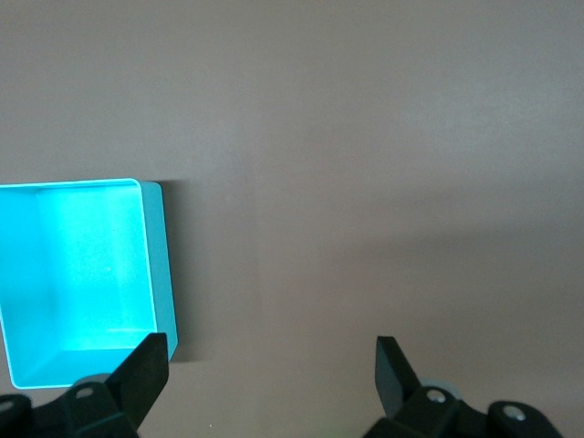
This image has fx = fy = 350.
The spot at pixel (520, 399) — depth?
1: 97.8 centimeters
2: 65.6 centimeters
2: 65.6 centimeters
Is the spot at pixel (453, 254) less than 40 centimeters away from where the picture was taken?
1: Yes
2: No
2: No
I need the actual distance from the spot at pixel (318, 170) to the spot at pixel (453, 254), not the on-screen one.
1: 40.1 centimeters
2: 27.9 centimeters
2: 27.9 centimeters
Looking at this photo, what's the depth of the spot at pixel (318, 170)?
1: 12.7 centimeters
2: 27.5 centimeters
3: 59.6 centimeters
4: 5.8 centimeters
3: 59.6 centimeters
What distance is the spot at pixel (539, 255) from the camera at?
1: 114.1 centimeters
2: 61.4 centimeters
2: 61.4 centimeters
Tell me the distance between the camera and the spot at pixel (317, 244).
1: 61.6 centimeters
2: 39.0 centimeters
1: 61.6 centimeters
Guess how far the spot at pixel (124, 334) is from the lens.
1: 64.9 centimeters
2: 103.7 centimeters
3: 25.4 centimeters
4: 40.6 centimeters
1: 64.9 centimeters
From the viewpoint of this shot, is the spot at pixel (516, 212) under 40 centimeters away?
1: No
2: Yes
1: No
